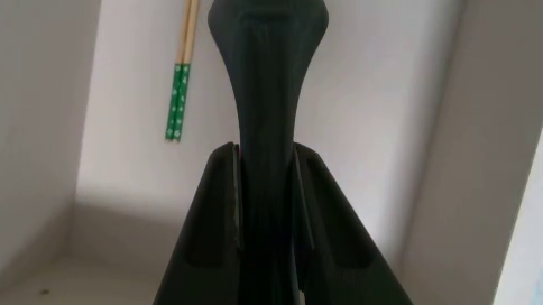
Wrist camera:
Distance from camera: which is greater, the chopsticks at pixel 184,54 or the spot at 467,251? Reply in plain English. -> Comparing the spot at 467,251 and the chopsticks at pixel 184,54, the more distant object is the chopsticks at pixel 184,54.
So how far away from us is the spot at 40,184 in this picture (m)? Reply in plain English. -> The depth of the spot at 40,184 is 0.296m.
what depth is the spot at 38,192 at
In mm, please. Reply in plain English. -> Measured from the camera, the spot at 38,192 is 296mm away.
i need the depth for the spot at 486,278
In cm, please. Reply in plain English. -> The spot at 486,278 sits 26.6cm from the camera.
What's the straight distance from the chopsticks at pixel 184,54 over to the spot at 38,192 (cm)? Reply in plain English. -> The actual distance between the chopsticks at pixel 184,54 and the spot at 38,192 is close to 17.9cm.
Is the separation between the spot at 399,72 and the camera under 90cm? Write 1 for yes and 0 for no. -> 1
